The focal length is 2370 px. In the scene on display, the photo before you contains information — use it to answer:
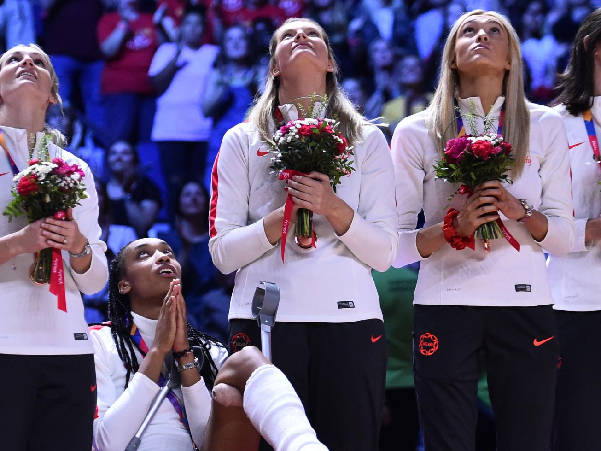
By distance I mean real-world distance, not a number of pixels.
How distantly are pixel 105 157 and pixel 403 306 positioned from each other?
3723 mm

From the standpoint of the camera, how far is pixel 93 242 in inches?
328

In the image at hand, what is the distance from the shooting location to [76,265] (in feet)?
26.3

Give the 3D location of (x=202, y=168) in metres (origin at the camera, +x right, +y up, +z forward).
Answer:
(-0.72, 0.42, 17.46)

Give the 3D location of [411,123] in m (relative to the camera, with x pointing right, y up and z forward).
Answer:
(0.40, 0.37, 8.57)

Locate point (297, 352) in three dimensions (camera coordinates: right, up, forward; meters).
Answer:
(-0.01, -0.42, 7.89)

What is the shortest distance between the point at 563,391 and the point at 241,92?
9925 millimetres

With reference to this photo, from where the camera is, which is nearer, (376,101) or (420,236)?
(420,236)

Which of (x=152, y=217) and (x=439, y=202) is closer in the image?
(x=439, y=202)

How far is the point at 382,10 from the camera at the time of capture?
1929 centimetres

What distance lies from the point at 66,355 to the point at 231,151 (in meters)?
1.04

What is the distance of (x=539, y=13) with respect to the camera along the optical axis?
19539 millimetres

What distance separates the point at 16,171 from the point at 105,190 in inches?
309

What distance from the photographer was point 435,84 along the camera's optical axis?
18.4 meters

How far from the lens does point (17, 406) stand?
25.0 ft

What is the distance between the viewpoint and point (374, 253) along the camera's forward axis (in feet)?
26.4

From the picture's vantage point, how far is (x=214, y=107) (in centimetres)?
1770

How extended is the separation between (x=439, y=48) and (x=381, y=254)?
35.6 feet

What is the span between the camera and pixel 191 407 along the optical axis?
27.7ft

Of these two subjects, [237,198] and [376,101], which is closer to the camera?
[237,198]

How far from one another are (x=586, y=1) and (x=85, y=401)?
42.3 feet
